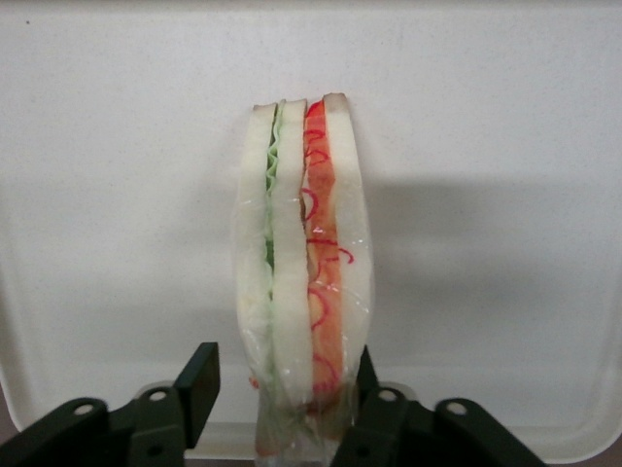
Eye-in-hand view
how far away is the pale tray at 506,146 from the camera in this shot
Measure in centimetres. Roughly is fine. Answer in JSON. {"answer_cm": 19}
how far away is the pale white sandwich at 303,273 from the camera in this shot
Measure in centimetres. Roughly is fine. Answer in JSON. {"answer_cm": 13}
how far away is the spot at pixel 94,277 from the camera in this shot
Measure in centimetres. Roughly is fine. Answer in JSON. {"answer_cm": 22}
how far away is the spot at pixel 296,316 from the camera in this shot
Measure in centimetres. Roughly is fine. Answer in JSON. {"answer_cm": 12}
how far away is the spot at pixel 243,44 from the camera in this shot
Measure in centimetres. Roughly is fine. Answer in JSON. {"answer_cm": 18}
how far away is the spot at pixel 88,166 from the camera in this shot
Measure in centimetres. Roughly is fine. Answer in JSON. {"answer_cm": 20}
